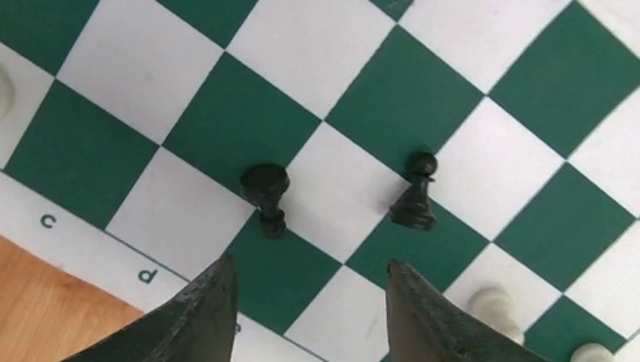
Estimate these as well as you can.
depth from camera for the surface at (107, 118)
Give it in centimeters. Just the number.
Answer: 17.3
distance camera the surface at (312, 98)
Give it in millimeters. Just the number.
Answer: 174
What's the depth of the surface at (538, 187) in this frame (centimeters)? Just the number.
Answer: 18.7
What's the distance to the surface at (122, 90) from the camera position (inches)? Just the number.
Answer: 6.7
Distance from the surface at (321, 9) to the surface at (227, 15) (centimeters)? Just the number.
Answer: 2.8
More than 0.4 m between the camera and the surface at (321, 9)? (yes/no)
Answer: No.
